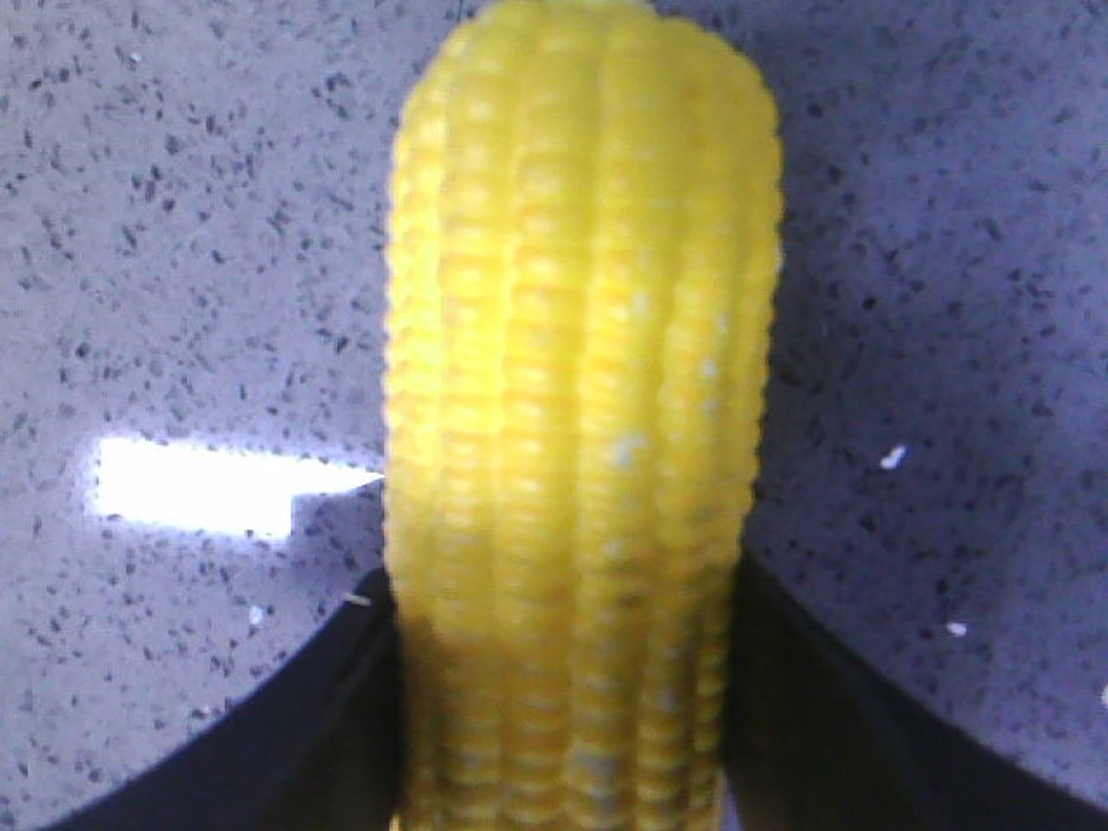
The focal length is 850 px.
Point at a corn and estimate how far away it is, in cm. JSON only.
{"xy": [582, 232], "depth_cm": 8.3}
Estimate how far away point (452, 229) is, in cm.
8.7
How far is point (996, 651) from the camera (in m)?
0.143
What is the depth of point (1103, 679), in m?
0.143
